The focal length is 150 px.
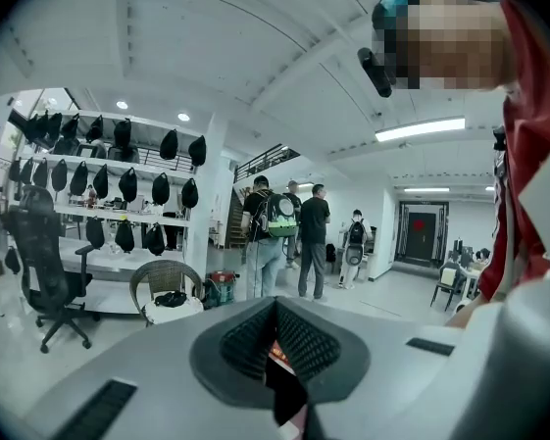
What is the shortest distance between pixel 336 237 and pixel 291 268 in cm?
185.4

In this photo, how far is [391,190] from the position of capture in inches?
144.69

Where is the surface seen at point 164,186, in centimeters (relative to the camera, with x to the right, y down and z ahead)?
(-88.3, -27.4, 100.5)

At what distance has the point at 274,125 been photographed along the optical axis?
228.8 cm

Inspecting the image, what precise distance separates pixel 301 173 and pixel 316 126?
2.074 metres

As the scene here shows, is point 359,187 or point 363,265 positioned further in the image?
point 359,187

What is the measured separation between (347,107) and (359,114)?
0.732ft

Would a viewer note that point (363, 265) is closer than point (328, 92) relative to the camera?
No

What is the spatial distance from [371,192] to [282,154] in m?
3.129

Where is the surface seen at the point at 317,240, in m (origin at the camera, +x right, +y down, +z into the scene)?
(0.597, 0.290, 2.038)

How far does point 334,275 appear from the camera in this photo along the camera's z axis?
3.370 m

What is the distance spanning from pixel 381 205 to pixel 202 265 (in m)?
3.942

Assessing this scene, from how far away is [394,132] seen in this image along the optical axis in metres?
1.438

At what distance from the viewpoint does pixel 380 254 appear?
3.285 meters

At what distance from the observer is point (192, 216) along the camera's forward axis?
1.218 meters

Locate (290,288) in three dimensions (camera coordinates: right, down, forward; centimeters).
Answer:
(27.3, 118.1, 238.8)

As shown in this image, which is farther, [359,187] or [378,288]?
[359,187]

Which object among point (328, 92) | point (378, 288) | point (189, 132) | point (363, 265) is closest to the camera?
point (189, 132)

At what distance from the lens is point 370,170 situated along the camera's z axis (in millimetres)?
3440

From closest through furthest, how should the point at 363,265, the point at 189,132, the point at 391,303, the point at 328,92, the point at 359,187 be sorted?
the point at 189,132, the point at 328,92, the point at 391,303, the point at 363,265, the point at 359,187

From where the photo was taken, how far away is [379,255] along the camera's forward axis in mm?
3215

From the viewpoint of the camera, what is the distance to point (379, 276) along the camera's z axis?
11.394 ft

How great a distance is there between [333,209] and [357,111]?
2.840m
